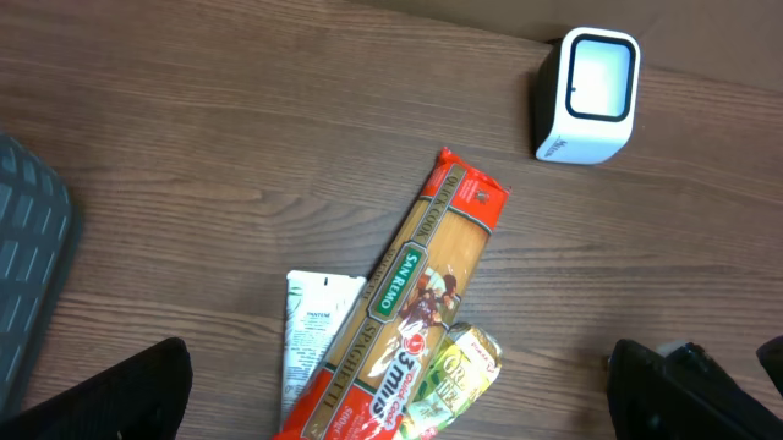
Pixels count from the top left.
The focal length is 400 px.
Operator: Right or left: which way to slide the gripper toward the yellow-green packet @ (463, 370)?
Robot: Right
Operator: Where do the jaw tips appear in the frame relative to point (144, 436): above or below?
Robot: Above
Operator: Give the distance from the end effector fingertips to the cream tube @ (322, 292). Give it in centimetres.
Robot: Around 28.6 cm
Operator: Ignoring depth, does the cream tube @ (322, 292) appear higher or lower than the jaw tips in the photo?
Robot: Higher
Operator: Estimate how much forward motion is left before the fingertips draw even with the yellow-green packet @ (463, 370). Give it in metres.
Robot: Around 0.179 m
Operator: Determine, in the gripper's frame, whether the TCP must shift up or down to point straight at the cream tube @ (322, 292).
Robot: Down
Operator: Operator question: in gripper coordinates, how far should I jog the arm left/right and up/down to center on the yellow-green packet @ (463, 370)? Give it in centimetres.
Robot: 6.0 cm right and 19.4 cm down
